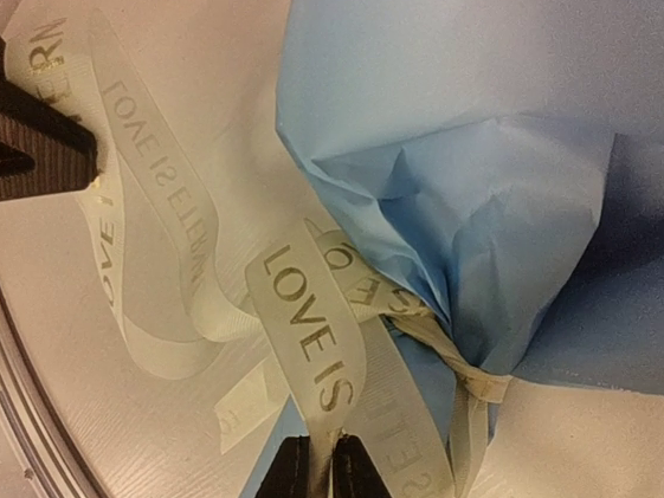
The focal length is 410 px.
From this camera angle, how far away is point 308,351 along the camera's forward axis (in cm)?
9.8

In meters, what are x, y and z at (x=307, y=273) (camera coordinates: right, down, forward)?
(-0.007, 0.007, 0.111)

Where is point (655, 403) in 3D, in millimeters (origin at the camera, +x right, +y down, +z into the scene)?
(140, 67, 129)

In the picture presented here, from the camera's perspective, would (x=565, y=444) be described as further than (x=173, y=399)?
No

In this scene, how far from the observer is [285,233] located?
18.9 centimetres

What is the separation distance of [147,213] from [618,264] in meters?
0.166

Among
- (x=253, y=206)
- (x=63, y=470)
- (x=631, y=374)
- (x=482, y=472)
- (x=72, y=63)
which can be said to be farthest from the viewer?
(x=63, y=470)

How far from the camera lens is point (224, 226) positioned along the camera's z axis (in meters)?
0.202

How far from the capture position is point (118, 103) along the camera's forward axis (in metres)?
0.089

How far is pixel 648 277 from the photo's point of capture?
127 millimetres

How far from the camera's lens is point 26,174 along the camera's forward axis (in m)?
0.082

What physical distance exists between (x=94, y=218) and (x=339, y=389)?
0.268 feet

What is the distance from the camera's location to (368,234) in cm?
12.1

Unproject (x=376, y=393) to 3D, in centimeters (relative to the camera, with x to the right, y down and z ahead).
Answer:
(1.1, 3.6, 9.8)

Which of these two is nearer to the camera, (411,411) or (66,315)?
(411,411)

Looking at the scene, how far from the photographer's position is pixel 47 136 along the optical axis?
0.077 meters

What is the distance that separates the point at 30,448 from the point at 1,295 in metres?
0.144

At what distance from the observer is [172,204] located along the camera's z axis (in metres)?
0.112

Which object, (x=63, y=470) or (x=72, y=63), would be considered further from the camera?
(x=63, y=470)

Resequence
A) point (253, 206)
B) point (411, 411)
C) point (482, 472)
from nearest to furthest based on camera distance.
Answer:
point (411, 411) → point (482, 472) → point (253, 206)

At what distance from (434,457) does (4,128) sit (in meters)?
0.134

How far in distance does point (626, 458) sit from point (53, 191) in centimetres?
23.5
